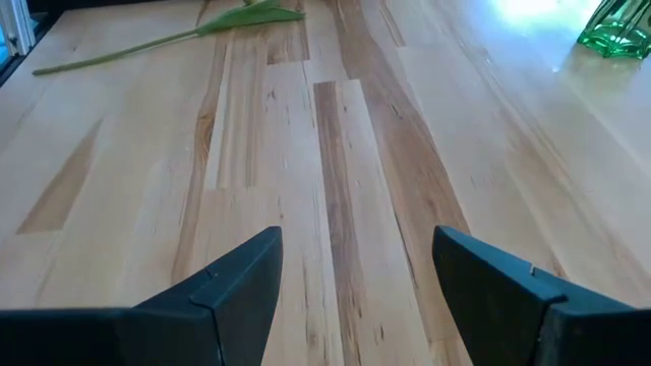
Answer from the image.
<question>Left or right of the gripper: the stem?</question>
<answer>left</answer>
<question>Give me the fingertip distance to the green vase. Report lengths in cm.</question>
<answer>35.1cm</answer>
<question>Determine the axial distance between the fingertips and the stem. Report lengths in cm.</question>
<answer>27.4cm</answer>
